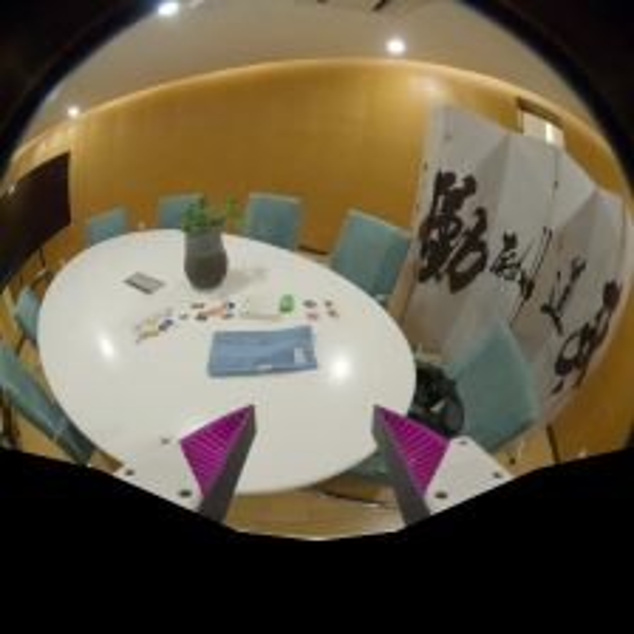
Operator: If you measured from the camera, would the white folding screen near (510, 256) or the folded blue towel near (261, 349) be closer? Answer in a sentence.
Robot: Comparing how far the white folding screen near (510, 256) and the folded blue towel near (261, 349) are from the camera, the nearer is the folded blue towel.
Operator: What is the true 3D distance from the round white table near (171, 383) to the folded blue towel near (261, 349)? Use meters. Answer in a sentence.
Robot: The distance separating the round white table near (171, 383) and the folded blue towel near (261, 349) is roughly 0.312 m.
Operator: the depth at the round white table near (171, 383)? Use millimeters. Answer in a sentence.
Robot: The round white table near (171, 383) has a depth from the camera of 630 mm.
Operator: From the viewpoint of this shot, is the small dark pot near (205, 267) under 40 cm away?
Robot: no
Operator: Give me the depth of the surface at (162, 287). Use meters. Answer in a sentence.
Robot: The range from the camera to the surface at (162, 287) is 1.014 m.
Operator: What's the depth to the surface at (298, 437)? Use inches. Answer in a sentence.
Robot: The distance between the lens and the surface at (298, 437) is 22.3 in.
